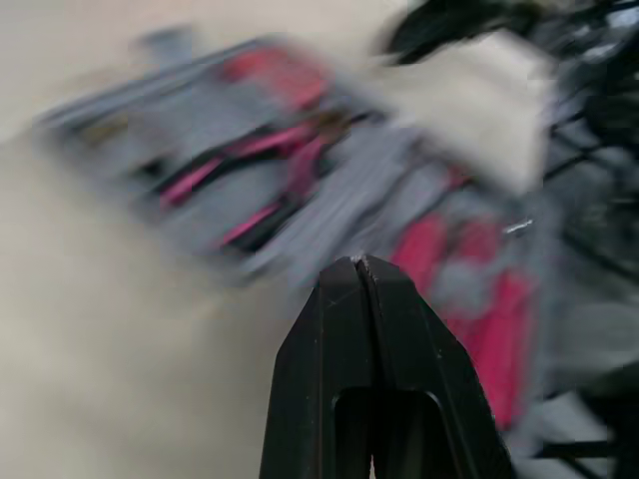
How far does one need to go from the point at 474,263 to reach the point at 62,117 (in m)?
0.221

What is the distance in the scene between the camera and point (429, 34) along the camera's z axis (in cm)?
30.5

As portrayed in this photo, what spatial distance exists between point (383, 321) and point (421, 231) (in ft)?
0.533

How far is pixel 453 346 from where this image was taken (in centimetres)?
6.4

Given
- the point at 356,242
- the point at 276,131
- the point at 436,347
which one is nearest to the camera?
the point at 436,347

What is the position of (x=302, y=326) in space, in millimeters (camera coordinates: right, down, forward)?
(-4, 16, 69)

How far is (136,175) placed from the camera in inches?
7.05

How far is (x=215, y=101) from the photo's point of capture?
22.6cm

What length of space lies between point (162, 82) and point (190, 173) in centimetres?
6.9

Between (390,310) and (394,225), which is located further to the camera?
(394,225)

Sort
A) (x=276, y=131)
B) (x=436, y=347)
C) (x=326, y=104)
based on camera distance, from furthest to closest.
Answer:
(x=326, y=104)
(x=276, y=131)
(x=436, y=347)

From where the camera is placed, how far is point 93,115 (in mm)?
189

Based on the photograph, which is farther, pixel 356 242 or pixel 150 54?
pixel 150 54

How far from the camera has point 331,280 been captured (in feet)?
0.255

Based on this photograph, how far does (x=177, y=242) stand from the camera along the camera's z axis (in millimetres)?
168

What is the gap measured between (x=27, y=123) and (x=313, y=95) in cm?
16.0

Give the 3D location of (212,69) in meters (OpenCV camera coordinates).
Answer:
(-0.069, -0.105, 0.242)

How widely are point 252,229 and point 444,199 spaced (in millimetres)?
128

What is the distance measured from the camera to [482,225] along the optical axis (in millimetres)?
244

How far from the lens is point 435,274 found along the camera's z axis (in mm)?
201

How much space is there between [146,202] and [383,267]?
5.15 inches

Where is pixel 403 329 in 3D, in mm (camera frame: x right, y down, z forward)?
(13, 15, 64)
